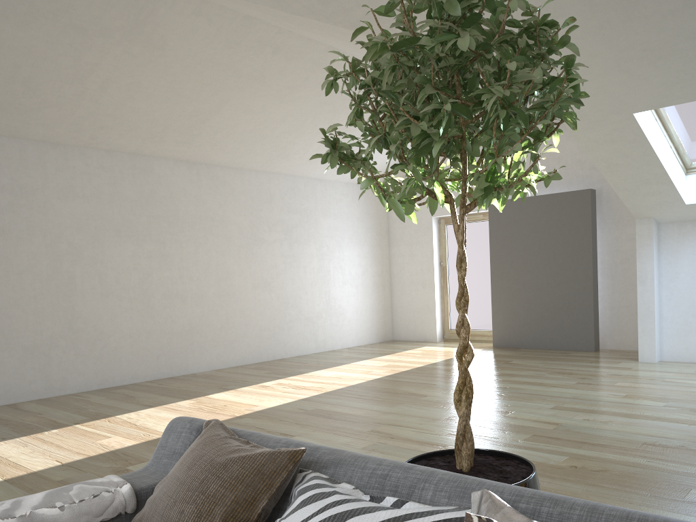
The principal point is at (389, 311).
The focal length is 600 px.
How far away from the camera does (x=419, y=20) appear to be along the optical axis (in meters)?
4.69

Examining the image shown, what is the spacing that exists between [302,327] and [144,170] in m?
3.24

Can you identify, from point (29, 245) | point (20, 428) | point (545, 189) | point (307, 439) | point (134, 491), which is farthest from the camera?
point (545, 189)

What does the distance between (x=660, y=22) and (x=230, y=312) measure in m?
6.17

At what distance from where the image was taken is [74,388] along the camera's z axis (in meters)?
6.77

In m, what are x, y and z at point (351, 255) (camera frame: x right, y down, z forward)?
(-0.64, -0.95, 10.23)

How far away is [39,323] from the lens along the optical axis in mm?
6493

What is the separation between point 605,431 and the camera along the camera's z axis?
422 centimetres

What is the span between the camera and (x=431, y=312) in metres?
10.5

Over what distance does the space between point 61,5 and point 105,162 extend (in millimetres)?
2319

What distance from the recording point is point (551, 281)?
342 inches

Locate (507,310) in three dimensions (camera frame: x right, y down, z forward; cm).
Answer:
(179, 0, 918)

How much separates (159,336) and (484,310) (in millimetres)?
5125

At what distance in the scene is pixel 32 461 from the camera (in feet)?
13.4

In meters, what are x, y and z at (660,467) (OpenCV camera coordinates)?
(1.53, 0.89, 3.42)

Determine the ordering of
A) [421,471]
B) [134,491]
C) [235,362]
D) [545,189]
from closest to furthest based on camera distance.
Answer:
[421,471], [134,491], [235,362], [545,189]

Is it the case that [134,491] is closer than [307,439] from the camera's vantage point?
Yes

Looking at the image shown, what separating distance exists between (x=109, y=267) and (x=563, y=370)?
5.41m

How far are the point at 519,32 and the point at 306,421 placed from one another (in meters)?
3.79

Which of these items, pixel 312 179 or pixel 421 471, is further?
pixel 312 179

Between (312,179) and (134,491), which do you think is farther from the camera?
(312,179)

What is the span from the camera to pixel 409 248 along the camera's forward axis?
10695 mm

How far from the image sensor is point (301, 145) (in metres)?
8.42
